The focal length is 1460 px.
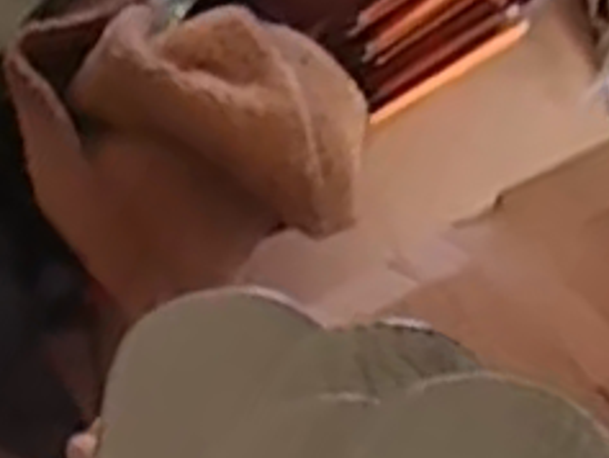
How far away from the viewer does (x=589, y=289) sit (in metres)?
0.492

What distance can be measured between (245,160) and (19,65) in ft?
0.427

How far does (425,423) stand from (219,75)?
0.328 meters

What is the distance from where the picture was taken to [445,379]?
363 millimetres

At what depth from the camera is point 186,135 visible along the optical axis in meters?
0.635

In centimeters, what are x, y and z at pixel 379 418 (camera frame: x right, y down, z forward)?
(1.8, 4.6, 36.3)

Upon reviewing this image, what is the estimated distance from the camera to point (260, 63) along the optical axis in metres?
0.662

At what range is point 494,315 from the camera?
1.564 feet

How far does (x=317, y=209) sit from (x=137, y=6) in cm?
13.8

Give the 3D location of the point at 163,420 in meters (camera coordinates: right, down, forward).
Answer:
(-0.036, 0.049, 0.373)

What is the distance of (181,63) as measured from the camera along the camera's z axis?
0.667 m

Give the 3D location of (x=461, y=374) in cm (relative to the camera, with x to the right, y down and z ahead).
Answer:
(3.8, 3.5, 36.5)

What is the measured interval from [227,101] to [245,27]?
0.179 feet

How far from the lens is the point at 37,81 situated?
680 mm

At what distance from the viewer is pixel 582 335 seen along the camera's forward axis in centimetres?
48.0

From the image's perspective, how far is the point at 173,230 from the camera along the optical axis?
0.662 metres

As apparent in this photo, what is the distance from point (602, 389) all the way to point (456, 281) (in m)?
0.056

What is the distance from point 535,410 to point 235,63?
1.105 ft
